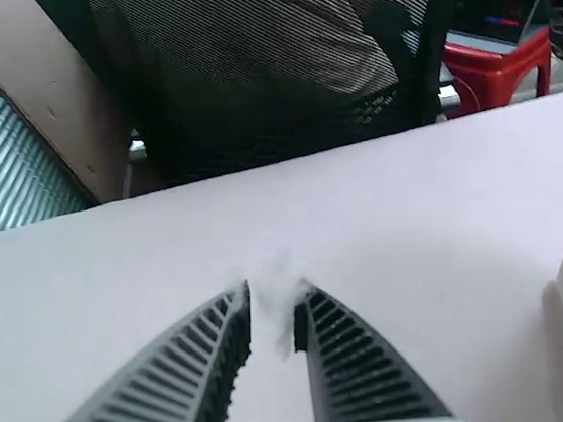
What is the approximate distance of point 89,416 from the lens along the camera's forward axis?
0.271 ft

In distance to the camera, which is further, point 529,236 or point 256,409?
point 529,236

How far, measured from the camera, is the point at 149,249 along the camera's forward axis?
1.260 ft

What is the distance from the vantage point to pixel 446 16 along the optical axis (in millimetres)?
568

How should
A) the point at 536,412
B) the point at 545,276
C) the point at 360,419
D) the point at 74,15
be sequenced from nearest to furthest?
the point at 360,419 → the point at 536,412 → the point at 545,276 → the point at 74,15

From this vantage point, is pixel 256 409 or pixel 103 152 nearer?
pixel 256 409

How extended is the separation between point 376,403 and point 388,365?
0.038 ft

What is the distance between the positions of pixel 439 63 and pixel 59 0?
473mm

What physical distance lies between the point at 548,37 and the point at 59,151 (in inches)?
52.27

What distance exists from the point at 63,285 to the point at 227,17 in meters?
0.352

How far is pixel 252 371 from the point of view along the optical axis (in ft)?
0.919

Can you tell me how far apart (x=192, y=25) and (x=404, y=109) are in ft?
1.100

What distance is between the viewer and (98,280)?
368mm

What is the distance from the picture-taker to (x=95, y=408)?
8.5 centimetres

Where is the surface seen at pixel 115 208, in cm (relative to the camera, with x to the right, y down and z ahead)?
(-16.0, -0.2, 43.6)

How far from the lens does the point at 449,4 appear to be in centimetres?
55.6

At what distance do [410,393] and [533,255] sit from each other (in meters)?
0.257

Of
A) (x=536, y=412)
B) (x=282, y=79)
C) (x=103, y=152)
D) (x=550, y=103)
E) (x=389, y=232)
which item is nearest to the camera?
(x=536, y=412)

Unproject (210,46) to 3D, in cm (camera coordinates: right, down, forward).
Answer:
(-8.7, -20.2, 56.0)

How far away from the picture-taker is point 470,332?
272 mm

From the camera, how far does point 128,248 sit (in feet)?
1.280

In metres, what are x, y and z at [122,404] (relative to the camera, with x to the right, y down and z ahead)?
(-0.030, 0.037, 0.086)
